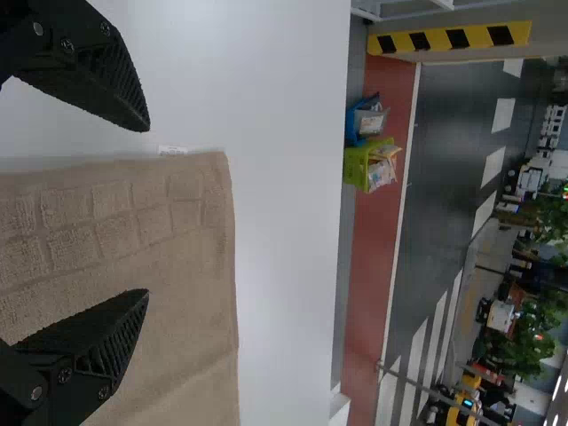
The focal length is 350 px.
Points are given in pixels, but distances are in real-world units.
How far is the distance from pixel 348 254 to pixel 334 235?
1.962 m

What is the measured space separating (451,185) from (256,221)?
4447 mm

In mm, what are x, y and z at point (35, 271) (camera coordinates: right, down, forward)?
(-156, 39, 217)

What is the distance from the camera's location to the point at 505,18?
1.578 m

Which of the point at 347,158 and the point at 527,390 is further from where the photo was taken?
the point at 527,390

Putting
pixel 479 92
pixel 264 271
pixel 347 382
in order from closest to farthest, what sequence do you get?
pixel 264 271
pixel 347 382
pixel 479 92

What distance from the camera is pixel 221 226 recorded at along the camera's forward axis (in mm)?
327

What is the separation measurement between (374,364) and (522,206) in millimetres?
6600

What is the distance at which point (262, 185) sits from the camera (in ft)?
1.200

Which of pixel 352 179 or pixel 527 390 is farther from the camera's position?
pixel 527 390

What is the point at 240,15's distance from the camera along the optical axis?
299 millimetres

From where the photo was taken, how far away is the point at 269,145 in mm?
362

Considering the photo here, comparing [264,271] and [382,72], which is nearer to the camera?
[264,271]

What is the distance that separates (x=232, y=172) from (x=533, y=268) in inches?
353.34

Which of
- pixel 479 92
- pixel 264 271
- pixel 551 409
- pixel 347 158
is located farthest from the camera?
pixel 551 409

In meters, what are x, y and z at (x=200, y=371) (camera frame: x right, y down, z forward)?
(-0.083, 0.161, 0.345)

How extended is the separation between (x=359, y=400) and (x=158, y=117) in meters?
3.644

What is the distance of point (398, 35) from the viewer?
1898 mm

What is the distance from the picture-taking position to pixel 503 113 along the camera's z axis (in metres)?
6.091

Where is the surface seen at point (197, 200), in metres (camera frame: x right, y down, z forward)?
(-0.074, -0.008, 0.301)

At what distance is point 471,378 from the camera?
770.6 cm

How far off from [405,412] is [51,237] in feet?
18.873

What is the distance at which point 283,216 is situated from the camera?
405 millimetres
